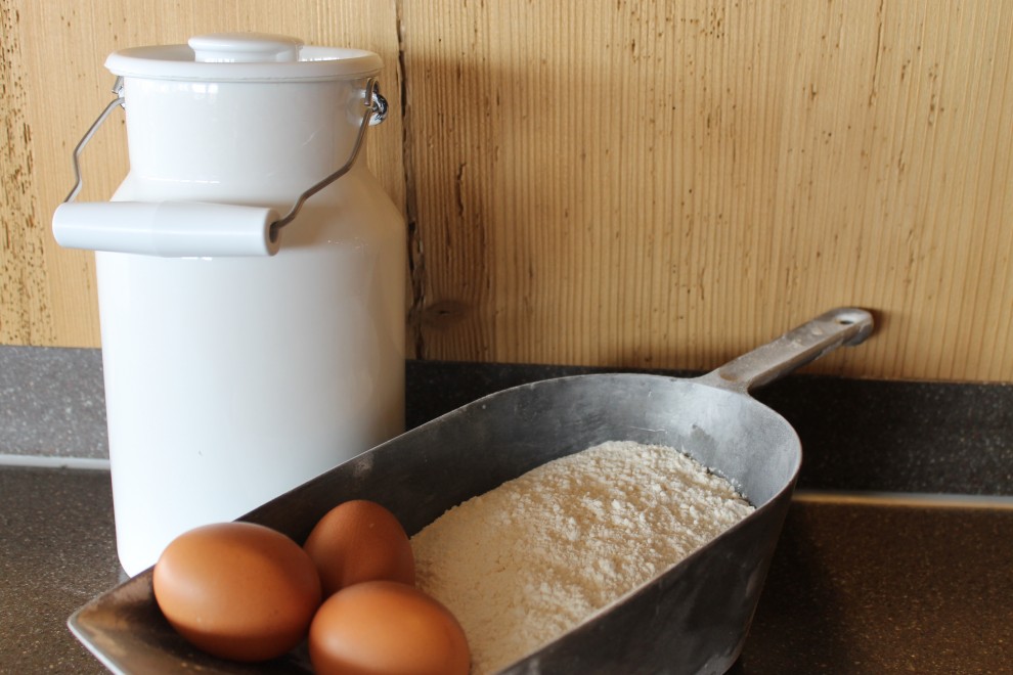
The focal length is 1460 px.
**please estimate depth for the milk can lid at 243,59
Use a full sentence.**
Looking through the camera, the milk can lid at 243,59 is about 624 mm away.

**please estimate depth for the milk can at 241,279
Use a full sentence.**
Looking through the camera, the milk can at 241,279 is about 618 mm away.

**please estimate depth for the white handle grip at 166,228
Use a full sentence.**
Looking through the camera, the white handle grip at 166,228 is about 582 mm away.

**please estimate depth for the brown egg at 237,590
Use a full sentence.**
Looking through the camera, the brown egg at 237,590 is about 536 mm away.

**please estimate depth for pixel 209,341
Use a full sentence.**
Looking through the camera, pixel 209,341 is about 626 mm away.

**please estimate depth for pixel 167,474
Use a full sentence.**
Looking through the camera, pixel 167,474 is about 651 mm away.

